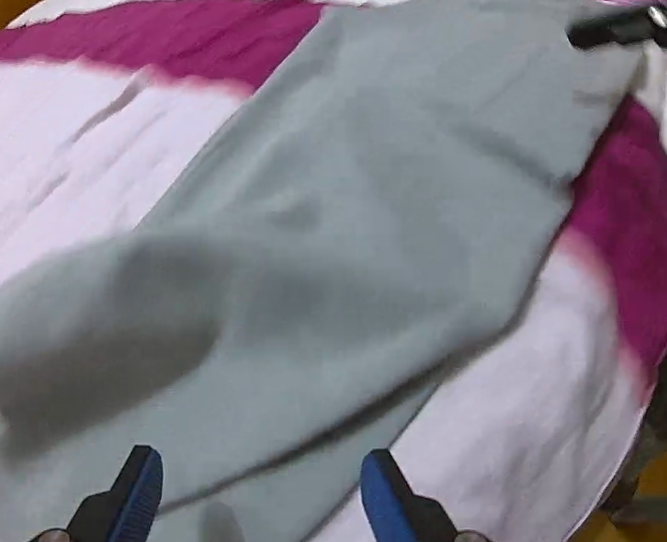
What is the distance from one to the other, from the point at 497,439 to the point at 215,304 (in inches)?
4.49

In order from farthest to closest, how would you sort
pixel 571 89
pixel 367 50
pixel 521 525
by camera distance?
pixel 367 50
pixel 571 89
pixel 521 525

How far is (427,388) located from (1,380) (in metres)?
0.157

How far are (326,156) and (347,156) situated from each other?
0.011 metres

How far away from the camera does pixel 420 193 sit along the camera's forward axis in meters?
0.200

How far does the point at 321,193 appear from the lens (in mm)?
206

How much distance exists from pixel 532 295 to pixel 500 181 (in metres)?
0.064

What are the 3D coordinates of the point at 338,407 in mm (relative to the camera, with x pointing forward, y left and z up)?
(145, -2, -47)

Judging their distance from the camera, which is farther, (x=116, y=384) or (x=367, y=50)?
(x=367, y=50)

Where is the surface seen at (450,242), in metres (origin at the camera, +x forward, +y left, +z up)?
(0.182, -0.050, 0.013)

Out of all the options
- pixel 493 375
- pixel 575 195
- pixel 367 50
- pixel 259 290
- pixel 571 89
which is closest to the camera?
pixel 493 375

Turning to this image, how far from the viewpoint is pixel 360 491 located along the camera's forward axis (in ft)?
0.387

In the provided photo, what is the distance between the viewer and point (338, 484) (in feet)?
0.425

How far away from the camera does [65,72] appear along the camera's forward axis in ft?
1.329

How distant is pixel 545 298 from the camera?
0.161 m

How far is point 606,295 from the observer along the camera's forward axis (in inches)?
6.39

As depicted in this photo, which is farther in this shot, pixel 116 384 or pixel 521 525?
pixel 116 384

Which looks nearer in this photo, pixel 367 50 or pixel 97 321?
pixel 97 321

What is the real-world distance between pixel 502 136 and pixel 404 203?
0.079m

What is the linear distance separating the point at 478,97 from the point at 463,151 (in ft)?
0.191

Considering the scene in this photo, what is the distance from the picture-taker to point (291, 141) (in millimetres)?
232

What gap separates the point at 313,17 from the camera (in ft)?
1.166

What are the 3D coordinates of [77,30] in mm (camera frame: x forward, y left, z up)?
(528, 374, 404)
